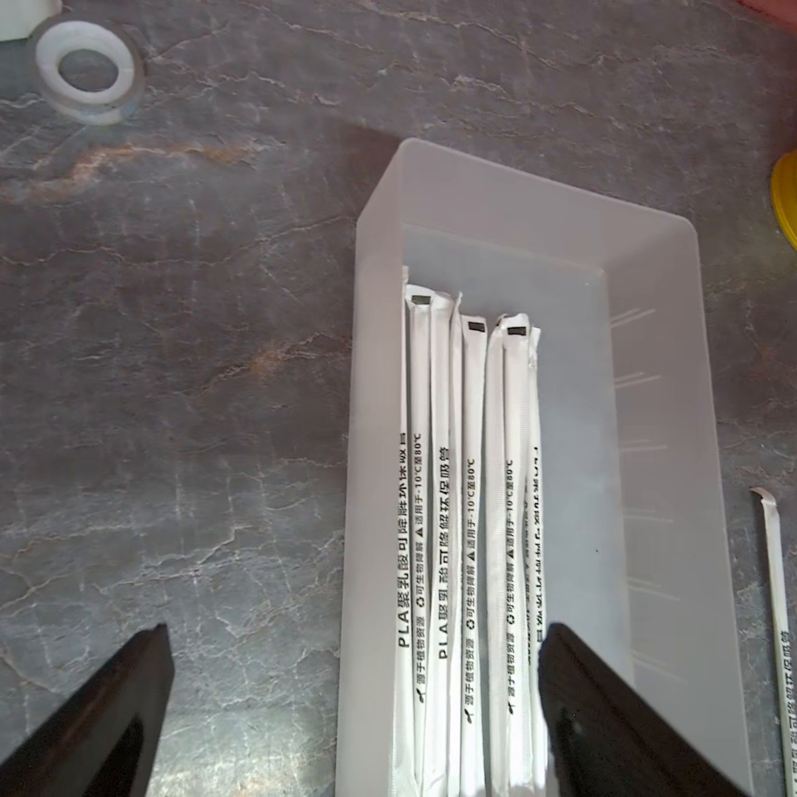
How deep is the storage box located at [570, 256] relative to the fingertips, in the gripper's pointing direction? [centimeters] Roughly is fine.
22
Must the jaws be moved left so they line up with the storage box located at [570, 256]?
nope
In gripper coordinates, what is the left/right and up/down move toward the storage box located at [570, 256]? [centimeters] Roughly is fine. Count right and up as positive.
[13, 4]
